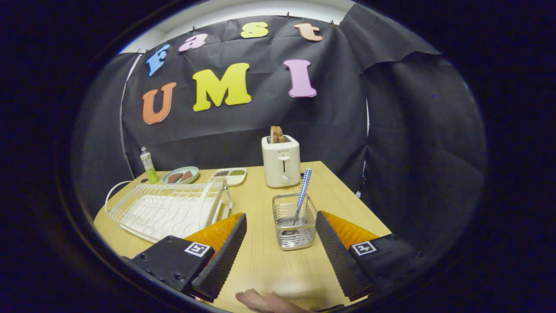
<question>Set the gripper width for the white toaster: how wide is it? Report lengths in centimetres.</question>
<answer>11.5</answer>
